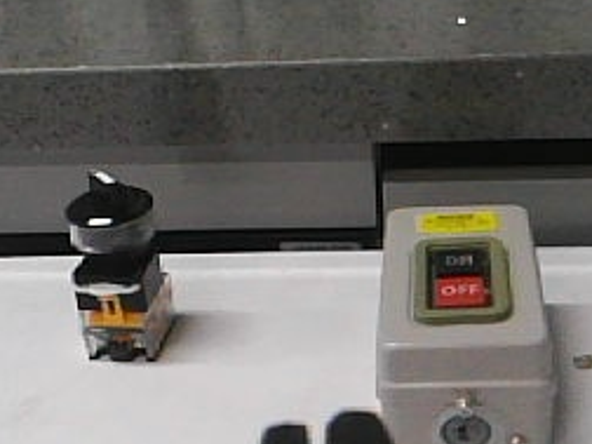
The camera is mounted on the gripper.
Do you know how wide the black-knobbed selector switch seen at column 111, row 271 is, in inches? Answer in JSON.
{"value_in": 1.3}
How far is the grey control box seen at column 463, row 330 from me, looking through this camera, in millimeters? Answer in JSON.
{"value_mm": 383}
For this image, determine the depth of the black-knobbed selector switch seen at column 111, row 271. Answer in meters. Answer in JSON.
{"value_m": 0.451}
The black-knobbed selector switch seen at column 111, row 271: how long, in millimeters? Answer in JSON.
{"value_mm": 77}
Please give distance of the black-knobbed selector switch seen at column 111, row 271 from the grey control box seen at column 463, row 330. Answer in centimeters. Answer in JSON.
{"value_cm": 14.6}
